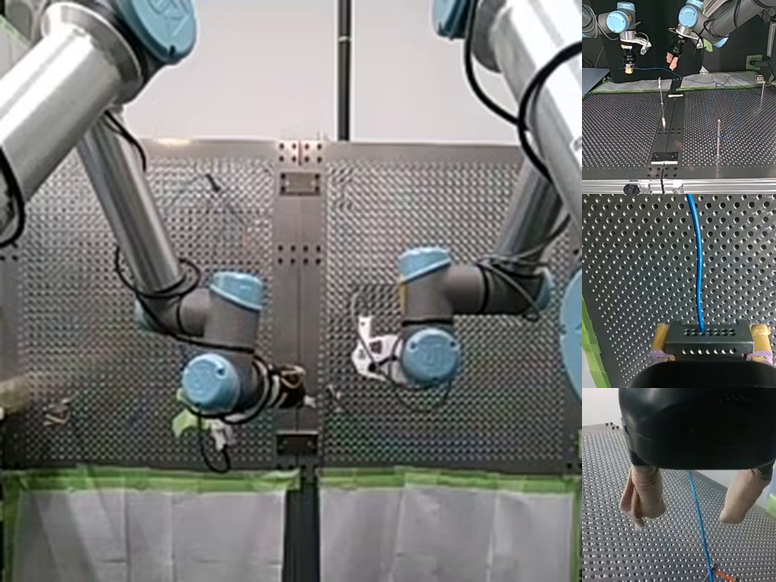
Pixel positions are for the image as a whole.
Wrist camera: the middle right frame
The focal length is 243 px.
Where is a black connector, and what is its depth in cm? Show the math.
Pixel: (710, 346)
Edge pixels: (665, 340), (752, 340)
Span in pixels = 752 - 665 = 87 px
Real span ≈ 4.0 cm
Depth = focal length × real span / span in pixels = 243 × 4.0 / 87 = 11.2 cm
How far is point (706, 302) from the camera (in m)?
0.437
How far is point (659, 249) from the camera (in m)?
0.397
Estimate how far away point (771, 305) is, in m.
0.418
